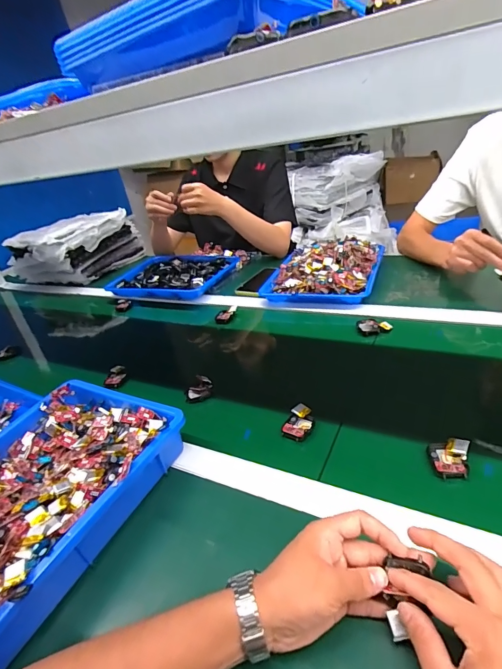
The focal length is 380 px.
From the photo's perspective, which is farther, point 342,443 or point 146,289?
point 146,289

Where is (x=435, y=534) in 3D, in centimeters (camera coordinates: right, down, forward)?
(14.9, 16.2, 30.6)

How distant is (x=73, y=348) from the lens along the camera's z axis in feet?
5.00

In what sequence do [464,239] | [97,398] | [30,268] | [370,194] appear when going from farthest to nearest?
[370,194] → [30,268] → [464,239] → [97,398]

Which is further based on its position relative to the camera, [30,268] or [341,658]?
[30,268]

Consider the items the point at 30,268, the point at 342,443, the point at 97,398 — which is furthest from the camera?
the point at 30,268

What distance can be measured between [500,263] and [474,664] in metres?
0.61

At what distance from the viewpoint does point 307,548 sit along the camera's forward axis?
31.0 centimetres

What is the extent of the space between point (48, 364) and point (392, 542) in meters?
1.45

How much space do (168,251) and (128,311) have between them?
0.32 meters

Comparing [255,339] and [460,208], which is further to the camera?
[255,339]

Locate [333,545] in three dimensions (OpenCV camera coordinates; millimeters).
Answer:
(70, 179, 319)

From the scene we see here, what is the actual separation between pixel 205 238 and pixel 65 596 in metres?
1.02

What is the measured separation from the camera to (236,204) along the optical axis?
0.97m

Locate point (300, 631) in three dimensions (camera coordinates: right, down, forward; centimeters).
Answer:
(3.8, 22.7, 28.8)

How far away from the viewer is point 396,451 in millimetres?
458

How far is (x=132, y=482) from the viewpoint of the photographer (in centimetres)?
42.1

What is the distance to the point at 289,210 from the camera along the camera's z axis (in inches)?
44.62

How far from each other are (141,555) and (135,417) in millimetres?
165

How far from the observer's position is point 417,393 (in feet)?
2.00

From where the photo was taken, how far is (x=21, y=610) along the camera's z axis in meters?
0.33

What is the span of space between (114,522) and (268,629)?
0.21m

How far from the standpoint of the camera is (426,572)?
0.980ft
